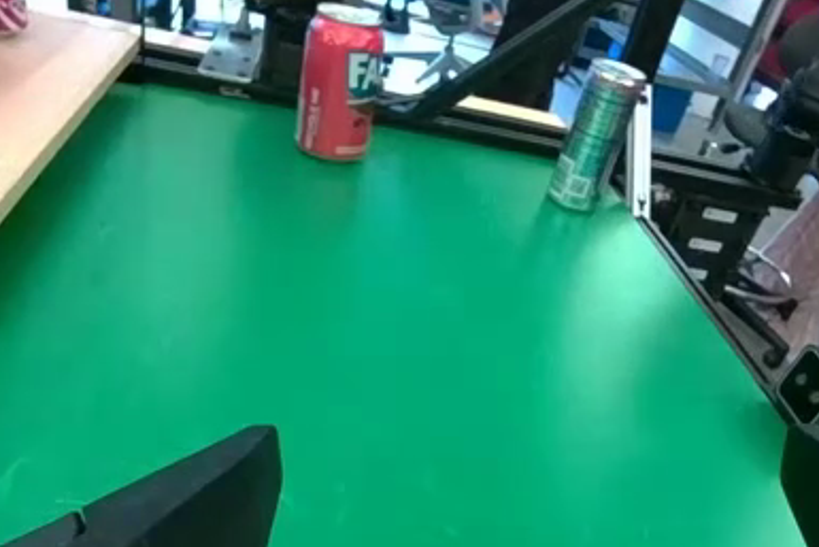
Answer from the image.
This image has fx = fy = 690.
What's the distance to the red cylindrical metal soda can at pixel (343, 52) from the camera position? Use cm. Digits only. 56.7
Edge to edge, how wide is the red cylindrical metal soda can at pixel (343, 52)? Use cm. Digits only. 6.5
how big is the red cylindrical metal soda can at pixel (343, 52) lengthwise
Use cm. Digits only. 12.4
